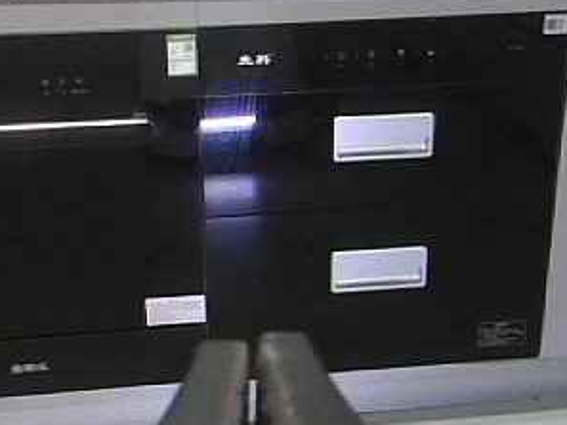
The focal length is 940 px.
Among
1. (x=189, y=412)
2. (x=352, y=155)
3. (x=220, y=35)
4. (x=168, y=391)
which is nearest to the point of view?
(x=189, y=412)

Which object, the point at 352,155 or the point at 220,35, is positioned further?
the point at 352,155

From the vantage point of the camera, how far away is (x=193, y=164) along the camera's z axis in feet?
4.794

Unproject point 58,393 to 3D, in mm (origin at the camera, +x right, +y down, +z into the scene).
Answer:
(-376, 303, 1587)

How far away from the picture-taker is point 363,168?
151.1 cm

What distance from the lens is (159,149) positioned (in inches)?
56.70

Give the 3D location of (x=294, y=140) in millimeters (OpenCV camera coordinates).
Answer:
(18, -114, 1474)

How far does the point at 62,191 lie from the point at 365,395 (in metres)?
0.652

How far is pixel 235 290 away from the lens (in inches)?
61.54

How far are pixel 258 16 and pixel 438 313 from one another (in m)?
0.613

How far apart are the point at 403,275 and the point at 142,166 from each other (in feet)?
1.579

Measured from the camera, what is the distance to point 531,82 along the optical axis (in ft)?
4.910

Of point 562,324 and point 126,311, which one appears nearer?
point 126,311

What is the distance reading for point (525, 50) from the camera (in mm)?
1473

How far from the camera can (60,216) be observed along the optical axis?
57.30 inches

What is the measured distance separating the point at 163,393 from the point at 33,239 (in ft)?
1.183

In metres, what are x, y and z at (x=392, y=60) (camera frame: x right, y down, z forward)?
(0.167, -0.235, 1.446)

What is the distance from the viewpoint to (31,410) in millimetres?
1599

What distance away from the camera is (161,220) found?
1.487m

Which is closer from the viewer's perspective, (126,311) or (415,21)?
(415,21)

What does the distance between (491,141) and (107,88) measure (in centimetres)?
61.5

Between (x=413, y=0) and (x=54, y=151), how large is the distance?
58.6 cm

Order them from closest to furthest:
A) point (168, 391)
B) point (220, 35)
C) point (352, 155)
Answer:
1. point (220, 35)
2. point (352, 155)
3. point (168, 391)
